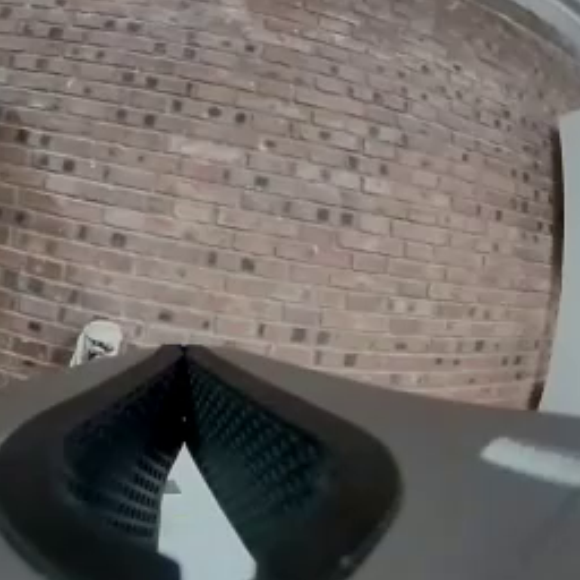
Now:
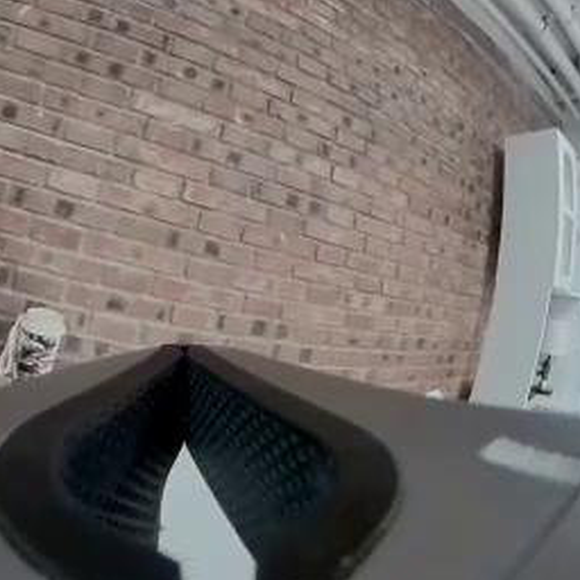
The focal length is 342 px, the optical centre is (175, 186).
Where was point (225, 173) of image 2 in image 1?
[254, 196]
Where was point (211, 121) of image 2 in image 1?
[237, 151]
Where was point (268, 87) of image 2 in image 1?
[288, 112]
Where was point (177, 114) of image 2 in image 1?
[206, 150]
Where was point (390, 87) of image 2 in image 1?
[419, 88]
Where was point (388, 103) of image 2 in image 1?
[418, 104]
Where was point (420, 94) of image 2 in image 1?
[454, 89]
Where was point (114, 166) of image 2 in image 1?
[156, 201]
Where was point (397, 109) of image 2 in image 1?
[429, 109]
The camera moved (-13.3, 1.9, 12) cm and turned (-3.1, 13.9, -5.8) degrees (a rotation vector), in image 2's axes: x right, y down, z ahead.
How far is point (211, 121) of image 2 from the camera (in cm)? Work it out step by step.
Same point in image 1: (237, 151)
Lens distortion: small
With the camera's turn undone = (237, 151) rotated by (3.1, -13.9, 5.8) degrees = (158, 135)
Shift in x = 158 - 211 = -53 px
Pixels from centre = 158 - 175 = -17 px
Depth = (focal length × move right - pixels from centre × move ahead) / shift = (342 × (-13.3) - (-17) × 12) / (-53) = (-4548.6 - (-204)) / (-53) = -4344.6 / (-53) = 82.0 cm
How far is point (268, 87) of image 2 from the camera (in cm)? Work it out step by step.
Same point in image 1: (288, 112)
Lens distortion: small
With the camera's turn undone = (288, 112) rotated by (3.1, -13.9, 5.8) degrees = (210, 104)
Shift in x = 210 - 268 = -58 px
Pixels from centre = 210 - 175 = 35 px
Depth = (focal length × move right - pixels from centre × move ahead) / shift = (342 × (-13.3) - 35 × 12) / (-58) = (-4548.6 - 420) / (-58) = -4968.6 / (-58) = 85.7 cm
